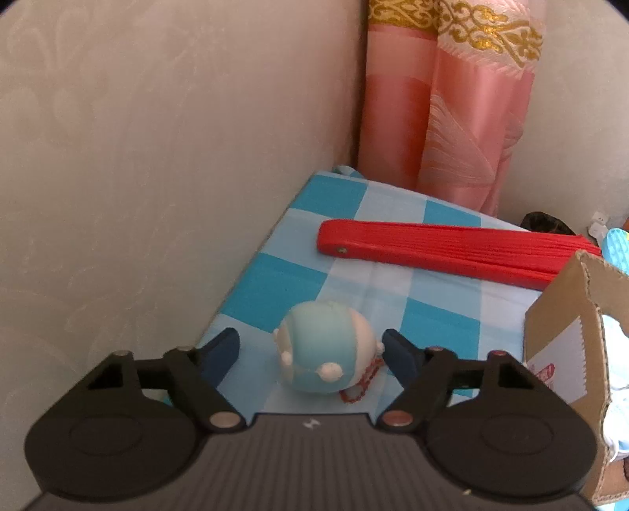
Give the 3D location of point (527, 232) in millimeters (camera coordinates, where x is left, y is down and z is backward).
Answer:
(-186, -28, -199)

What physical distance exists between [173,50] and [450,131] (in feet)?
0.92

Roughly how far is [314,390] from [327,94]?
0.26 m

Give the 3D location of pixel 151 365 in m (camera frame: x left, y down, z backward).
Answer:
(0.052, 0.033, -0.082)

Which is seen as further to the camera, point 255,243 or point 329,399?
point 255,243

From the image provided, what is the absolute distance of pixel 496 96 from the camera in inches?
8.18

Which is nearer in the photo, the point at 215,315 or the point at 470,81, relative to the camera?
the point at 215,315

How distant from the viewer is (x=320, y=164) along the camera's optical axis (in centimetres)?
29.3

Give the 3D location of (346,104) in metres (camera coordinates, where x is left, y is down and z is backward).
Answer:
(-0.044, -0.194, -0.316)

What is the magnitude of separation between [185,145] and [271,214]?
111mm

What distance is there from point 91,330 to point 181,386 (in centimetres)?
5.2

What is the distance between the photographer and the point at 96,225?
0.08 m

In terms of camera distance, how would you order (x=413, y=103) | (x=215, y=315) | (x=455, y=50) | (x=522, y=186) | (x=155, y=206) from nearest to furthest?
(x=155, y=206), (x=215, y=315), (x=455, y=50), (x=413, y=103), (x=522, y=186)

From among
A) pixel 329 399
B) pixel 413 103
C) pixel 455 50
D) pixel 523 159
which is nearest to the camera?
pixel 329 399

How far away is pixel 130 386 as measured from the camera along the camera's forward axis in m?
0.07

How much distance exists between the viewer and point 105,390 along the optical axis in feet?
0.20

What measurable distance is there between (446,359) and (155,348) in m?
0.13

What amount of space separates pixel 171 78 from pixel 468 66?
263 mm

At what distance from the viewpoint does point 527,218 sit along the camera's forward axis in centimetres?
76.6

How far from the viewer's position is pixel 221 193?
152 mm

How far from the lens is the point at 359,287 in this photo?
19.1 cm

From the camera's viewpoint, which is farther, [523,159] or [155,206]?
[523,159]

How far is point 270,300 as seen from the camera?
18.5 centimetres
